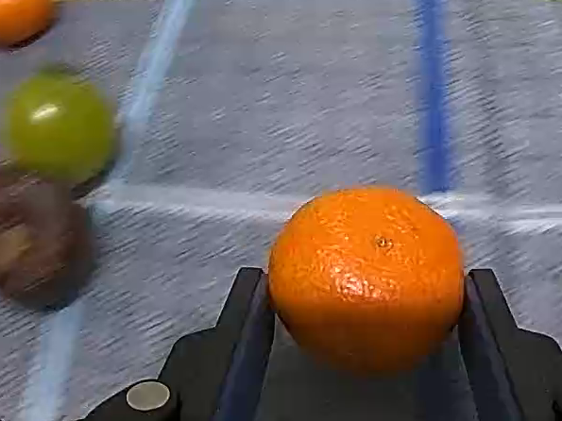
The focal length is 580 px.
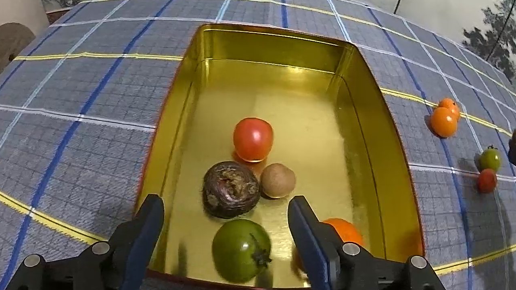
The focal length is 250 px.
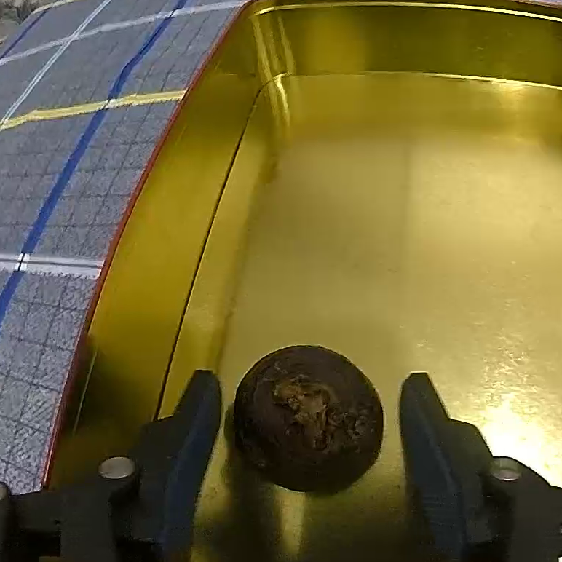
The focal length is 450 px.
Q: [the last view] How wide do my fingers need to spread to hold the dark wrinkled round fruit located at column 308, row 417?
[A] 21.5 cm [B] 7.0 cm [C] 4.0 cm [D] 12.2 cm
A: C
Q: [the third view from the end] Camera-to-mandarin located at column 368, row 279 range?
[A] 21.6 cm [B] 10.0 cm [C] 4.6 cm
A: B
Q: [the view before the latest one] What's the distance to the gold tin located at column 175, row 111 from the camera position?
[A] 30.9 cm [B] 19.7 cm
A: B
